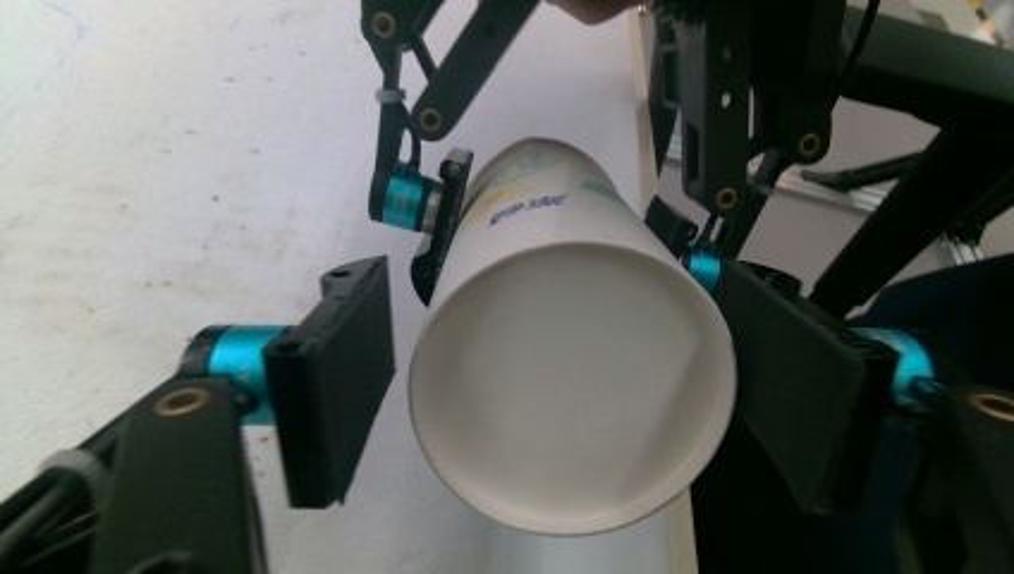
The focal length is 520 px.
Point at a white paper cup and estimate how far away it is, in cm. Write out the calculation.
Position in the image: (572, 379)
Opposite edges: (433, 297), (730, 403)
Size in pixels = √((730 − 433)² + (403 − 297)²) = 315 px
Actual size ≈ 4.7 cm
Distance = focal length × actual size ÷ size in pixels = 520 × 4.7 ÷ 315 = 7.8 cm
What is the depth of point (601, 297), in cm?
7.1
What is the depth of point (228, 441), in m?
0.060
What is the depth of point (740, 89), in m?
0.123
